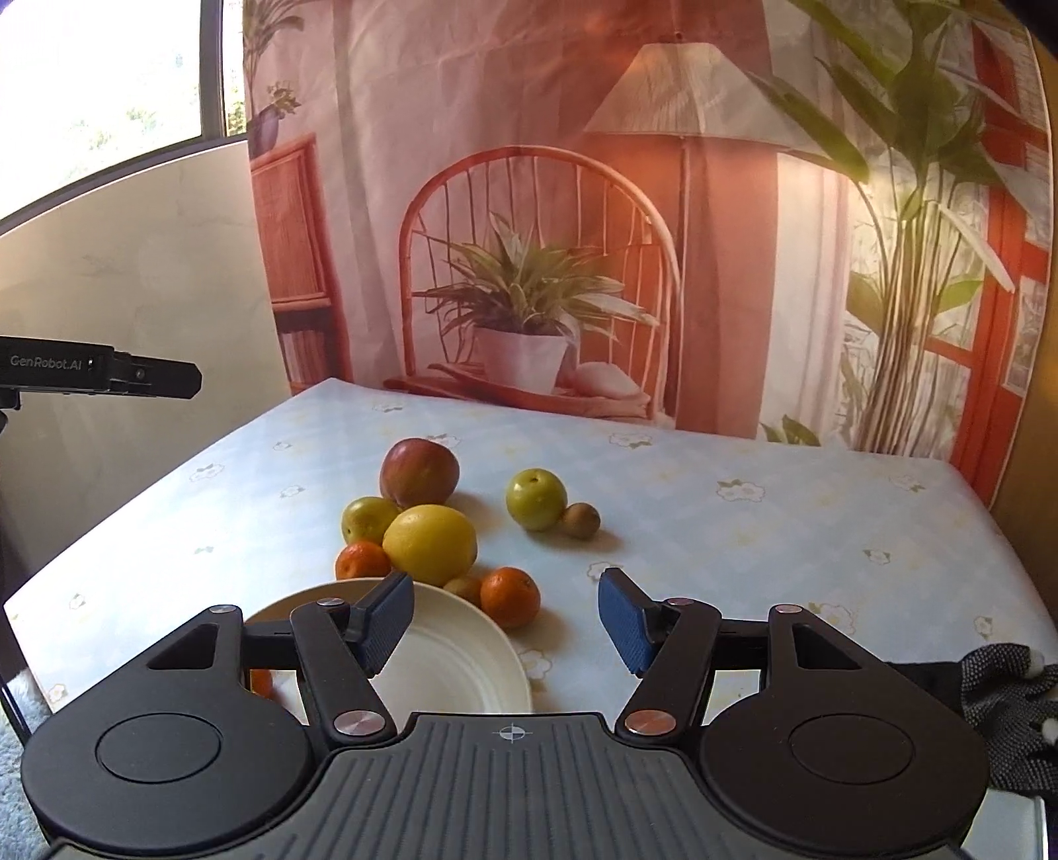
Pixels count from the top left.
is a 11 centimetres opening between the fingers wide enough for the green fruit at 537,497?
a) Yes b) No
a) Yes
Image-space vertical direction of the cream plate at 453,661 relative to the green fruit at 537,497: up or down?
a) down b) up
a) down
Could you work out how the cream plate at 453,661 must move to reach the red apple at 420,470, in terms of the camera's left/right, up/down and forward/back?
a) 3.8 centimetres left, 11.0 centimetres down, 11.8 centimetres forward b) 3.8 centimetres right, 11.0 centimetres up, 11.8 centimetres forward c) 3.8 centimetres left, 11.0 centimetres up, 11.8 centimetres forward d) 3.8 centimetres right, 11.0 centimetres down, 11.8 centimetres forward
c) 3.8 centimetres left, 11.0 centimetres up, 11.8 centimetres forward
camera frame: the location of the red apple at 420,470 relative to the big yellow citrus fruit at 431,542, as left/right, up/down, forward/back distances?
a) 2.0 centimetres left, 4.5 centimetres up, 7.4 centimetres forward b) 2.0 centimetres left, 4.5 centimetres down, 7.4 centimetres forward
a) 2.0 centimetres left, 4.5 centimetres up, 7.4 centimetres forward
